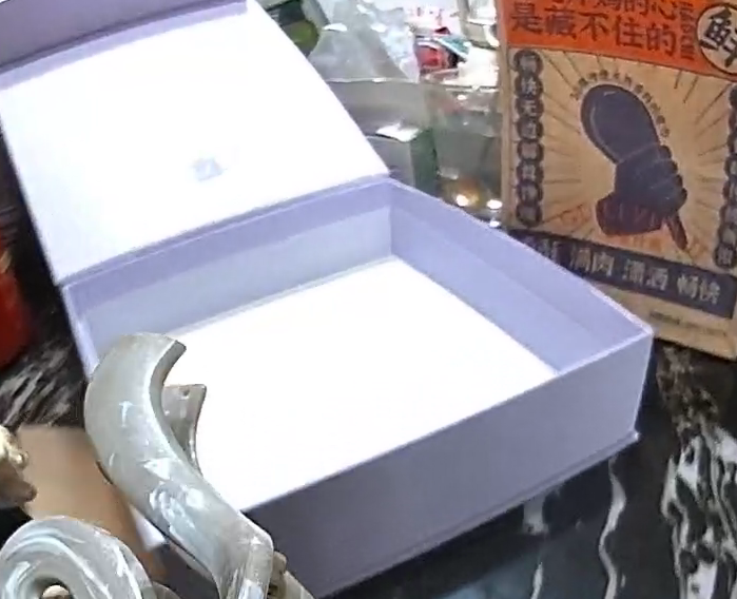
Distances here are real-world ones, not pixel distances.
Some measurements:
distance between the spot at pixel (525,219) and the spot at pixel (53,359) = 30.7 cm
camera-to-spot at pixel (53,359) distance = 38.9 cm
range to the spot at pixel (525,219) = 36.3 cm
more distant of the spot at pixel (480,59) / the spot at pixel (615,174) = the spot at pixel (480,59)
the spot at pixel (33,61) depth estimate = 43.3 cm
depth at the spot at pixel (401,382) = 33.1 cm
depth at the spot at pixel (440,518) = 23.8 cm
